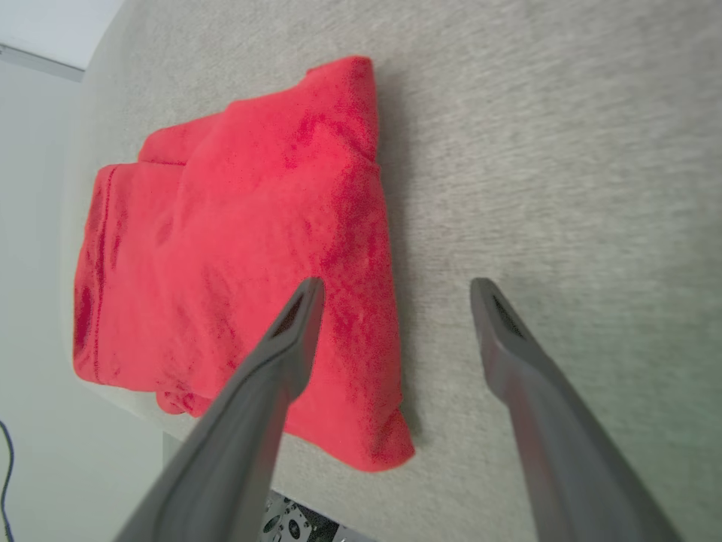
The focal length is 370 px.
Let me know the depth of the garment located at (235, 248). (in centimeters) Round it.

About 14 cm.

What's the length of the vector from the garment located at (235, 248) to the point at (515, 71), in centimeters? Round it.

Around 11 cm.

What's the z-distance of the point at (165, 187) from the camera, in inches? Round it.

Roughly 8 in.

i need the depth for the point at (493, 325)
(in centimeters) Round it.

About 9 cm from the camera.

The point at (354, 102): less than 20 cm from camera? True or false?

true

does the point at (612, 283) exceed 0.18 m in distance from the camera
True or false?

false

